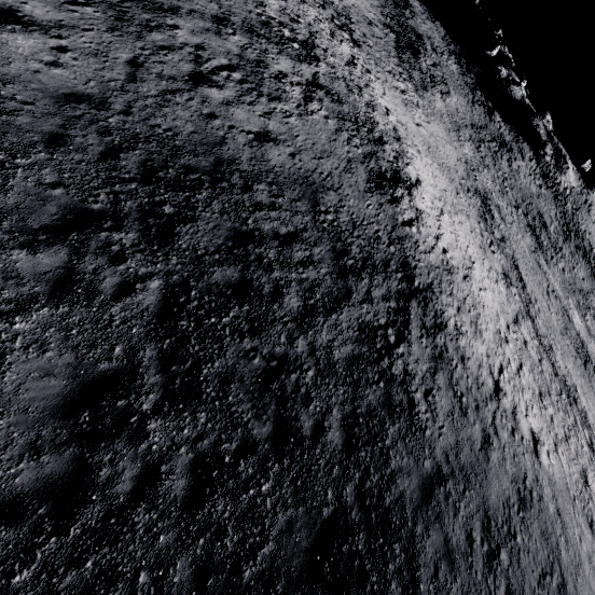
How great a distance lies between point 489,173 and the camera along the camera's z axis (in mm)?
47867

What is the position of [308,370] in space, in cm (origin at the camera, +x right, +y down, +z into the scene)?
(33, 208, 967)

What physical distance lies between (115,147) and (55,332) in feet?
18.6

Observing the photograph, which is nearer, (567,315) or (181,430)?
(181,430)

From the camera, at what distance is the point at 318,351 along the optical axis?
33.5 ft

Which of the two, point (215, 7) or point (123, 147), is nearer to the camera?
point (123, 147)

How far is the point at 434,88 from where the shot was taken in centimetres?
4885

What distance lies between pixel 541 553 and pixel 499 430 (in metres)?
4.18

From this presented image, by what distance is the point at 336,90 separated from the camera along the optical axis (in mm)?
21503

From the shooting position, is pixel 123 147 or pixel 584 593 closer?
pixel 123 147

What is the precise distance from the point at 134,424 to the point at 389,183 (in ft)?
58.6

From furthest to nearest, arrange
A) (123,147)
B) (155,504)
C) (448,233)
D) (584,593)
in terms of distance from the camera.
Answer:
(448,233) > (584,593) > (123,147) > (155,504)

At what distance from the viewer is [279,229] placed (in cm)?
1197

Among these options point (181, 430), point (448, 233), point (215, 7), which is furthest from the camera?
point (448, 233)

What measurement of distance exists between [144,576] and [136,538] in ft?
1.96

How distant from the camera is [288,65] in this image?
60.7 feet

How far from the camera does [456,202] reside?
2996 centimetres

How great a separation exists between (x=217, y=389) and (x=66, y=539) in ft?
11.8

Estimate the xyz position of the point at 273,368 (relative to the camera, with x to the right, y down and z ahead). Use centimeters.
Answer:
(-64, 189, 907)

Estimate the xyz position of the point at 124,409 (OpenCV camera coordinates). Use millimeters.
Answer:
(-3424, 2224, 6786)

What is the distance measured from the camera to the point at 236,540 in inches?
259

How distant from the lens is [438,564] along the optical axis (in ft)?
28.4

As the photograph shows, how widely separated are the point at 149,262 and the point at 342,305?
6219 millimetres
